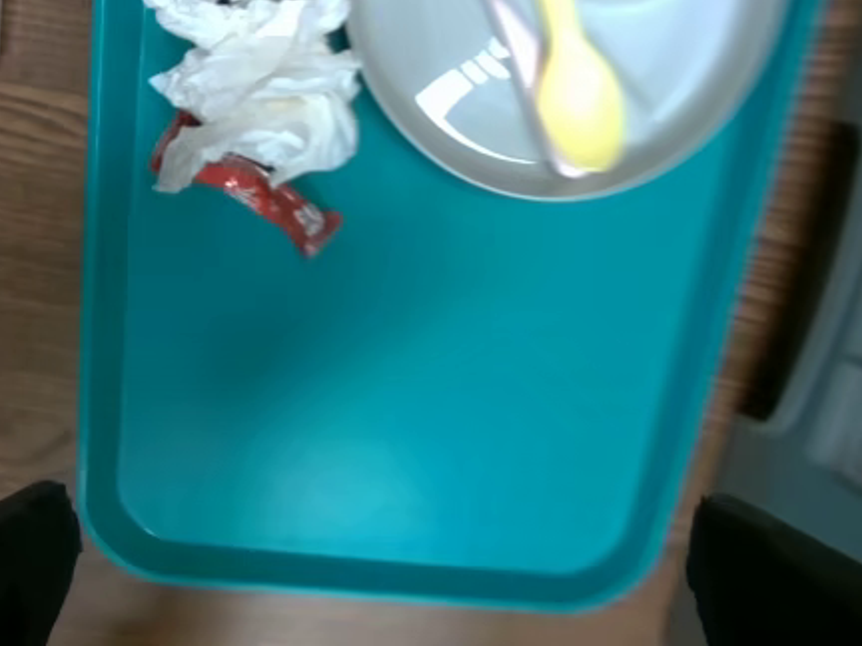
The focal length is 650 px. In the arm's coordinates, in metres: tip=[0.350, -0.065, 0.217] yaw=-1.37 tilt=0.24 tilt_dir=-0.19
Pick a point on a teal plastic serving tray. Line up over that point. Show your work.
Teal plastic serving tray: pixel (394, 415)
Spot straight below the gripper: (340, 253)
Error right in the picture ≈ 0.027 m
Error up in the picture ≈ -0.084 m
Picture right, in the arm's axes = (cos(yaw), sin(yaw)) = (cos(-1.37), sin(-1.37)) = (0.199, -0.980)
Picture up, in the arm's axes = (-sin(yaw), cos(yaw)) = (0.980, 0.199)
Move = error right × picture right + error up × picture up = 0.027 × (0.199, -0.980) + (-0.084) × (0.980, 0.199) = (-0.077, -0.043) m
New position = tip + move = (0.350, -0.065) + (-0.077, -0.043) = (0.273, -0.108) m
Length of the move = √((-0.077)² + (-0.043)²) = 0.088 m
Lined up already (within 0.02 m)? 0.088 ≥ 0.02, so no
